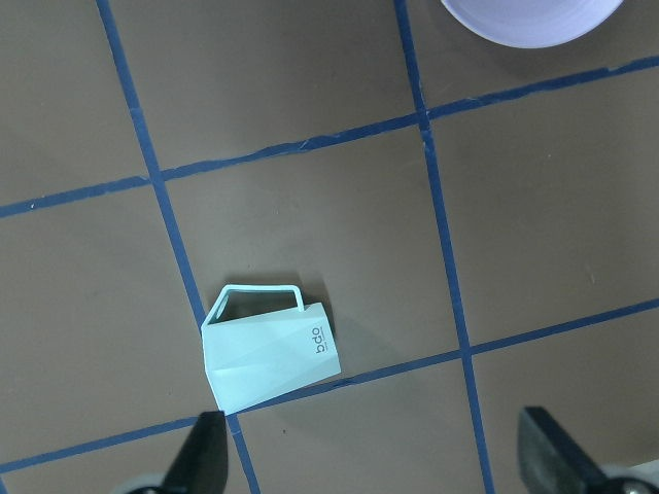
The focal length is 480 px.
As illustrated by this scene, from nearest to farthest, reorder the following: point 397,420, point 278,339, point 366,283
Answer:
point 278,339
point 366,283
point 397,420

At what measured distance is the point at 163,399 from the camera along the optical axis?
46.4 centimetres

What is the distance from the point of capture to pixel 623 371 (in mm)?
506

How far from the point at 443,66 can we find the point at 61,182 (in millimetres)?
348

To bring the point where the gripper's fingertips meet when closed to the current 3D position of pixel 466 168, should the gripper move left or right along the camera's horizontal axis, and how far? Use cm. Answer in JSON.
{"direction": "right", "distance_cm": 11.3}

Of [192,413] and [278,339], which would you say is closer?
[278,339]

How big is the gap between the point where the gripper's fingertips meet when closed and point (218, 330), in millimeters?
266

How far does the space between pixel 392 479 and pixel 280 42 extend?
446 millimetres

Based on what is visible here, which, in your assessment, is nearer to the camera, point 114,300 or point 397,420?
point 114,300

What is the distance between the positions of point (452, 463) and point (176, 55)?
48.4 centimetres

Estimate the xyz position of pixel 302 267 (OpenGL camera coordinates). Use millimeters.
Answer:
(-28, -17, -449)

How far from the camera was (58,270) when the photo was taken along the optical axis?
0.429 meters

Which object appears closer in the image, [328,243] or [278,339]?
[278,339]

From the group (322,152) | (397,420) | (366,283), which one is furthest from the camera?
(397,420)

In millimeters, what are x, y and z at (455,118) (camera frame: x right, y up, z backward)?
(112, 118, -432)

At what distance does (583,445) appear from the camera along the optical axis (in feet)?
1.711

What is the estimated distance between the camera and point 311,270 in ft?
1.479

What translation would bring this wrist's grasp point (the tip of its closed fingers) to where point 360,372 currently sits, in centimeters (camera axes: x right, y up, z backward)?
(1.6, -6.6, -31.8)

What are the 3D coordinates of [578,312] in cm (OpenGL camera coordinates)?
(25.1, -6.5, -48.7)

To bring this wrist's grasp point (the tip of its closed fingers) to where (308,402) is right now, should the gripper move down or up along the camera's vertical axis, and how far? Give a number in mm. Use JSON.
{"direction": "down", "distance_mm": 97}

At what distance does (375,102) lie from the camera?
42.3 centimetres

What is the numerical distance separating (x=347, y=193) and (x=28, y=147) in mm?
277

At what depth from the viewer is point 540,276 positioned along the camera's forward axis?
474 millimetres

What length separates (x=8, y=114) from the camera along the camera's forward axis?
39.8 cm

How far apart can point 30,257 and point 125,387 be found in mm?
147

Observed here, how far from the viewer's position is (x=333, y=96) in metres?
0.418

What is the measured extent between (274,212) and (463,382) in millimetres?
260
